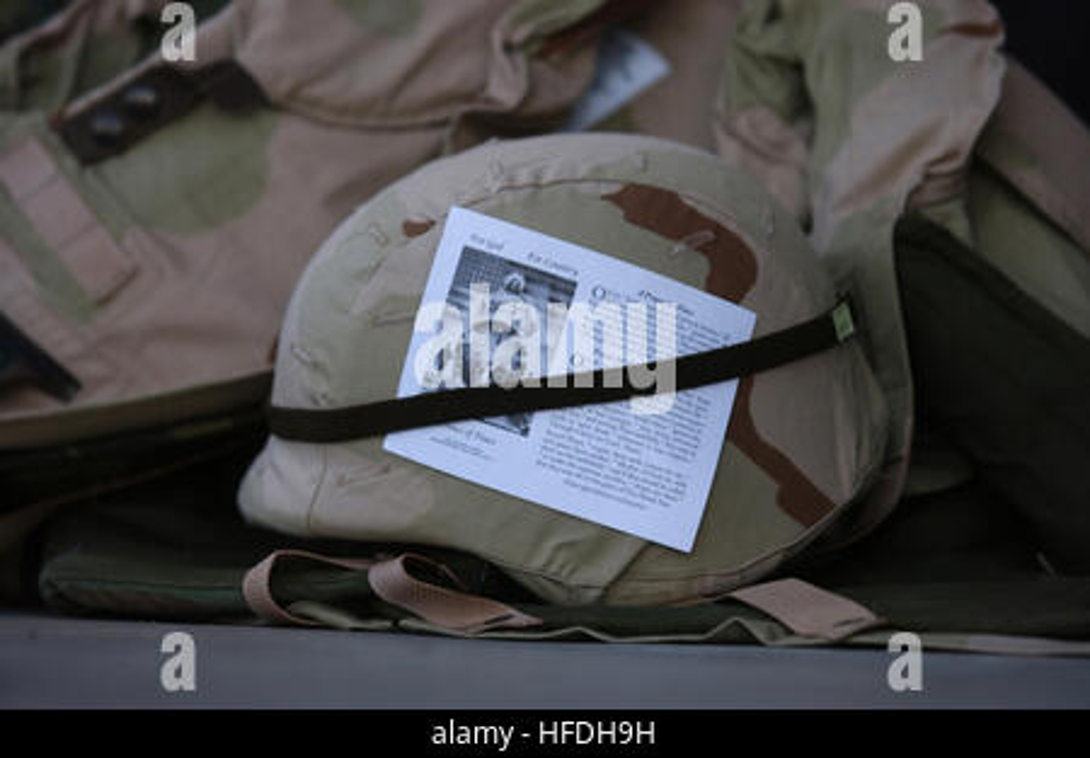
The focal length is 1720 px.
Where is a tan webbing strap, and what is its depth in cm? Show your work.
Location: (391, 592)
Edges: (245, 577), (538, 621)
Apparent span = √((538 − 245)² + (621 − 577)²) = 296 px
Actual span ≈ 12.7 cm
Depth = focal length × actual span / apparent span = 1720 × 12.7 / 296 = 73.8 cm
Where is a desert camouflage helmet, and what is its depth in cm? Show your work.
Location: (618, 219)
Edges: (279, 364), (875, 383)
Apparent span = √((875 − 279)² + (383 − 364)²) = 596 px
Actual span ≈ 26.6 cm
Depth = focal length × actual span / apparent span = 1720 × 26.6 / 596 = 76.8 cm
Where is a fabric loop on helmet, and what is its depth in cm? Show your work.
Location: (560, 393)
Edges: (274, 432), (851, 335)
Apparent span = √((851 − 274)² + (432 − 335)²) = 585 px
Actual span ≈ 25.6 cm
Depth = focal length × actual span / apparent span = 1720 × 25.6 / 585 = 75.3 cm
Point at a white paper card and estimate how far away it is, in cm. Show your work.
Location: (575, 441)
Edges: (439, 257), (706, 500)
Apparent span = √((706 − 439)² + (500 − 257)²) = 361 px
Actual span ≈ 15.6 cm
Depth = focal length × actual span / apparent span = 1720 × 15.6 / 361 = 74.3 cm
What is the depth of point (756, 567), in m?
0.765
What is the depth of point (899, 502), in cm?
85.1
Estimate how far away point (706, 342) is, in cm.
75.4
